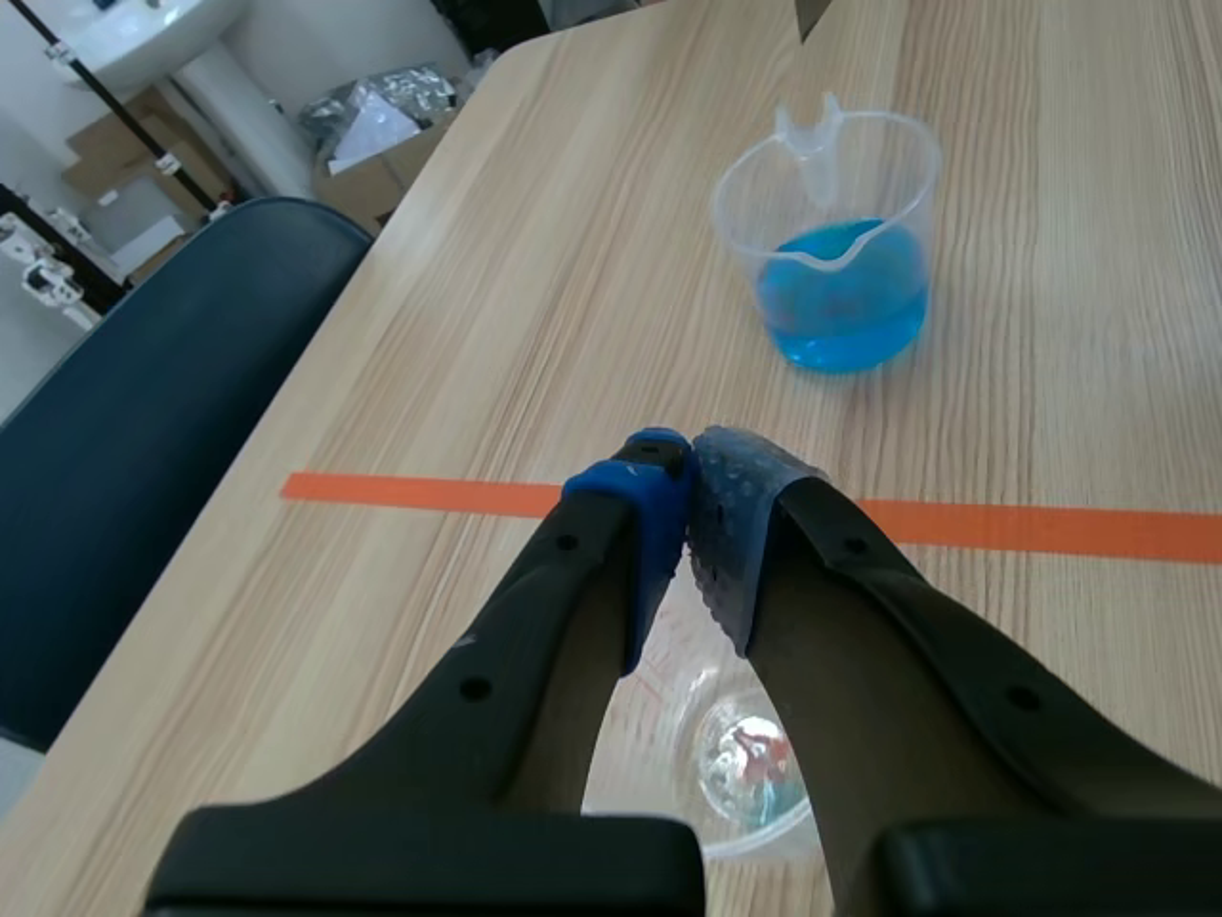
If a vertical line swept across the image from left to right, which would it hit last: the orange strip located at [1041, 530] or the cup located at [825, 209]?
The orange strip
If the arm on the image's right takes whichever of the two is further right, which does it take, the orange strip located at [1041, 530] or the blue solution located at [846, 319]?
The orange strip
